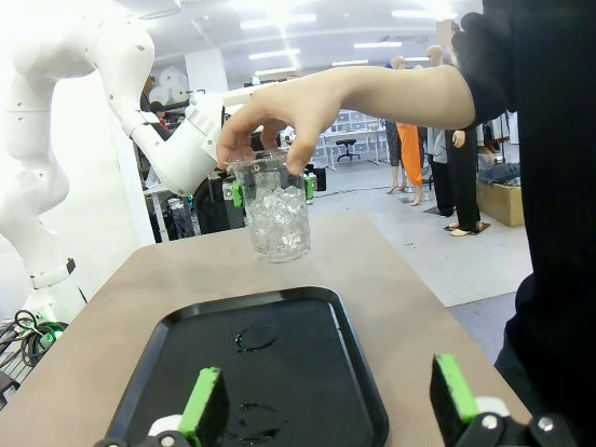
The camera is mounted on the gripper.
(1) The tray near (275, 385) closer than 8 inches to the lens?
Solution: No
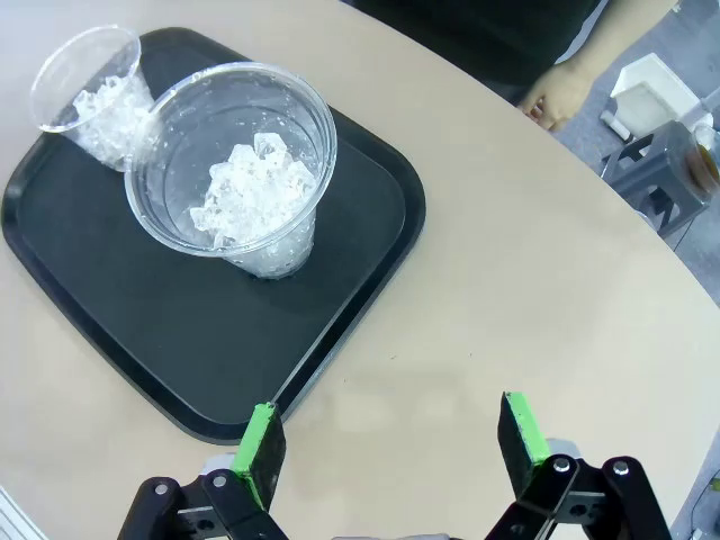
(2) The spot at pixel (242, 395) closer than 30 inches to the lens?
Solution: Yes
